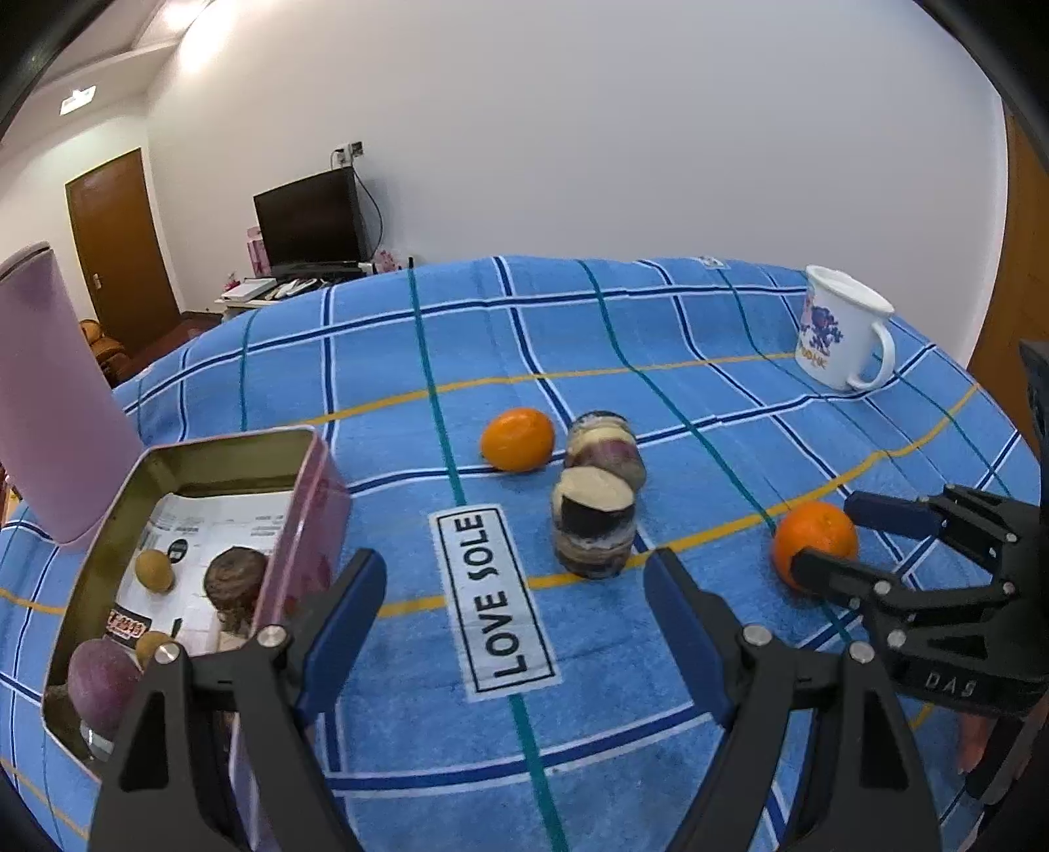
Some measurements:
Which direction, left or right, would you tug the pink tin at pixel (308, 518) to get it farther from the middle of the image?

left

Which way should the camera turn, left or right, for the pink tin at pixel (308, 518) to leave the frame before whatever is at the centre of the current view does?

right

